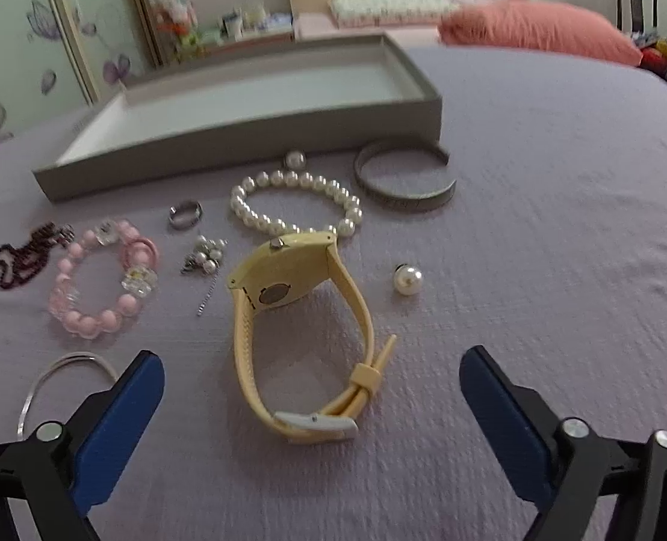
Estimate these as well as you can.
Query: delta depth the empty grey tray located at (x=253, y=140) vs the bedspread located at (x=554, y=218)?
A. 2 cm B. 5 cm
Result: B
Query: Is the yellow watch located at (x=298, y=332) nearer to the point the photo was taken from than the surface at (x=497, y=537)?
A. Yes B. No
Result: B
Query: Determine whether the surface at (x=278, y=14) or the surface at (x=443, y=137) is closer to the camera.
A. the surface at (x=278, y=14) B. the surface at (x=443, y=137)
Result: B
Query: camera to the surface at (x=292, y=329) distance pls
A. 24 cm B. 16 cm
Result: B
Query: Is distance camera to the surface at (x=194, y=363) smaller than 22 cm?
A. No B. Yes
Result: B
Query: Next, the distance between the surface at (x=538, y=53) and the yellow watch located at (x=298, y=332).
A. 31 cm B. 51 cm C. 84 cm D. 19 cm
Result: B
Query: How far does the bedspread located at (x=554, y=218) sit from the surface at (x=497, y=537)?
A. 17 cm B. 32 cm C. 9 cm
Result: A
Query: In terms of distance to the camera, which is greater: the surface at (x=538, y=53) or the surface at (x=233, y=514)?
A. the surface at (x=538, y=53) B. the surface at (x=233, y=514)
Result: A
